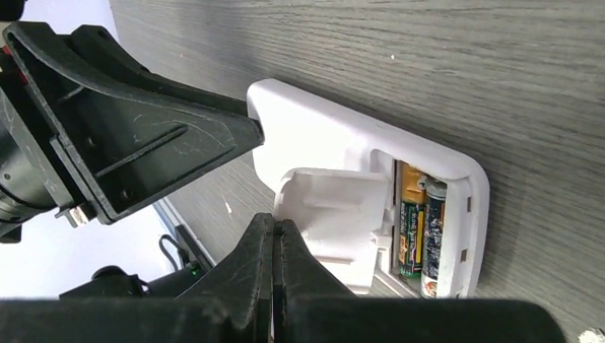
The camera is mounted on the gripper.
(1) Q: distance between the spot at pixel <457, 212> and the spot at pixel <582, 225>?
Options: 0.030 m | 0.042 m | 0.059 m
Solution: 0.030 m
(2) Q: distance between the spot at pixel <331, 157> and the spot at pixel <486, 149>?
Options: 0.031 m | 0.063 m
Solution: 0.063 m
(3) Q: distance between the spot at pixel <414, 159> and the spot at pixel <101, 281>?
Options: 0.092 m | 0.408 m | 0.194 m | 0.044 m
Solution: 0.408 m
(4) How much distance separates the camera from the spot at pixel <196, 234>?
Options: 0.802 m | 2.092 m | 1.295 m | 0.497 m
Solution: 0.497 m
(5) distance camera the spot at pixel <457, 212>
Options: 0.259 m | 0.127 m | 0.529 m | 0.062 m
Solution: 0.127 m
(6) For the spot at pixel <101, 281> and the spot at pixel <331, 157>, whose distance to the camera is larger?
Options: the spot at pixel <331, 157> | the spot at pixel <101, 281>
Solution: the spot at pixel <101, 281>
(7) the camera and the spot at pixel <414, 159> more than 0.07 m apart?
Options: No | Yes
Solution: Yes
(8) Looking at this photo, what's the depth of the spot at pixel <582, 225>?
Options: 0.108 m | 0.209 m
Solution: 0.108 m
